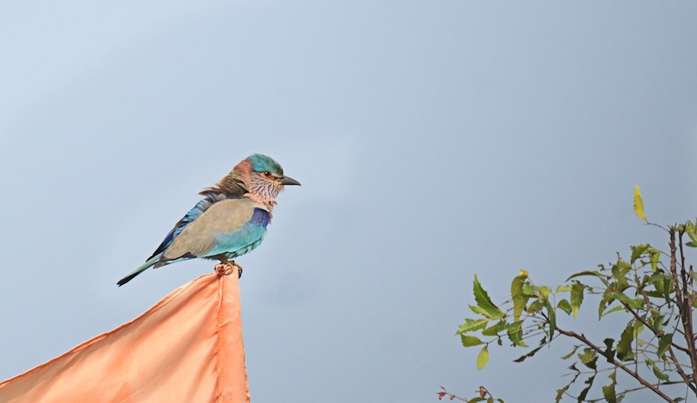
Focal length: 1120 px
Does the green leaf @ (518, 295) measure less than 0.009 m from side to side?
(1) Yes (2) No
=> (2)
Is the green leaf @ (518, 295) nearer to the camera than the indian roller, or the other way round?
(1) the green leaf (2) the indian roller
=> (1)
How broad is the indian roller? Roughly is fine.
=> 0.1 m.
